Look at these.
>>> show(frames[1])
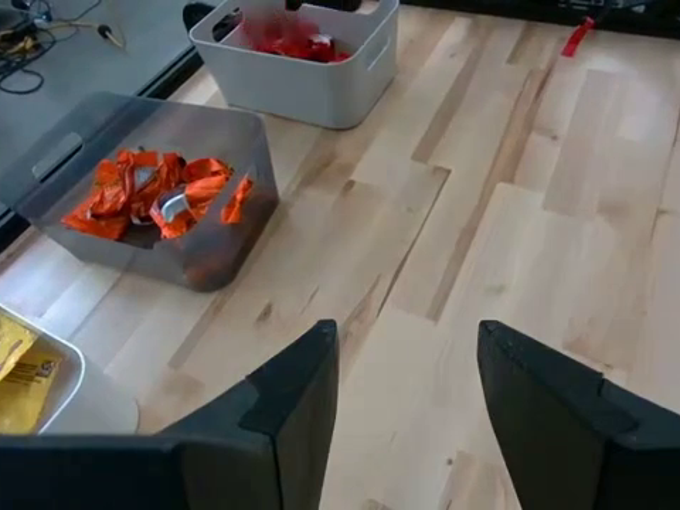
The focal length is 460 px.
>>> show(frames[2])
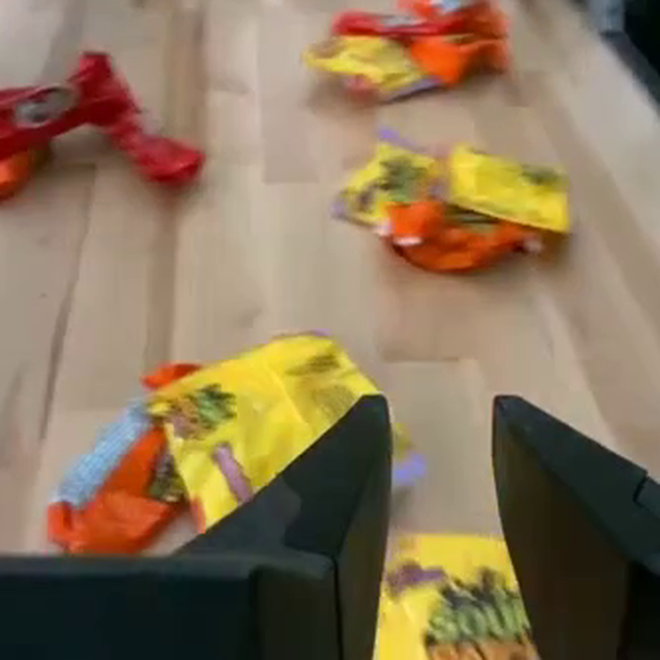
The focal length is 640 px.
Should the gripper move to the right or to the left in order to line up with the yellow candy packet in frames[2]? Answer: right
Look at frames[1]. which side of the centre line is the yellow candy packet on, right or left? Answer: left
